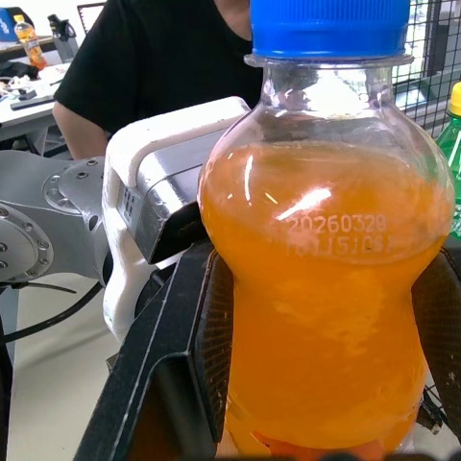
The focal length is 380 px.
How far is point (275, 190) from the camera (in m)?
0.071
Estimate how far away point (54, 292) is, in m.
0.340
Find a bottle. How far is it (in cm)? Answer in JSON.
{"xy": [327, 191], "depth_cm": 6.9}
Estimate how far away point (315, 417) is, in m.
0.095
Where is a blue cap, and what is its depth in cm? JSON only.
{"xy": [290, 28], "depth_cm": 6.3}
